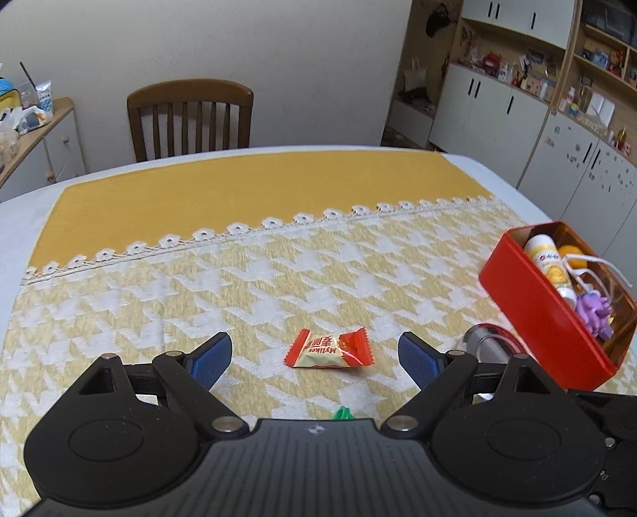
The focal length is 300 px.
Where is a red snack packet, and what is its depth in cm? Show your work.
Location: (343, 350)
Edges: (328, 335), (329, 367)
Size in the image = sqrt((329 - 328)**2 + (367 - 335)**2) = 32 px
Actual size ~ 2.1 cm
Depth = focal length * actual size / size in the image = 300 * 2.1 / 32 = 19.7 cm
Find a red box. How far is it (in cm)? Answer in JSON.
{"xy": [540, 313], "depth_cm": 21.1}
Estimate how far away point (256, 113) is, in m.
0.994
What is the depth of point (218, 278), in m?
0.242
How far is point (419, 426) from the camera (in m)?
0.058
